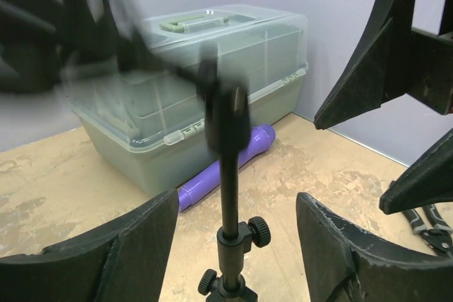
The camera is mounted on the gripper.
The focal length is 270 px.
Prompt: If a laser pointer held at the handle at pixel x=440, y=224 put its dot on the purple microphone at pixel x=204, y=182, in which direction across the image was it shining, left or right?
Response: left

Prompt: Printed on a clear overhead transparency and flipped over, which side of the purple microphone at pixel x=204, y=182 would the handle at pixel x=440, y=224 show up on, right or left?
Response: left

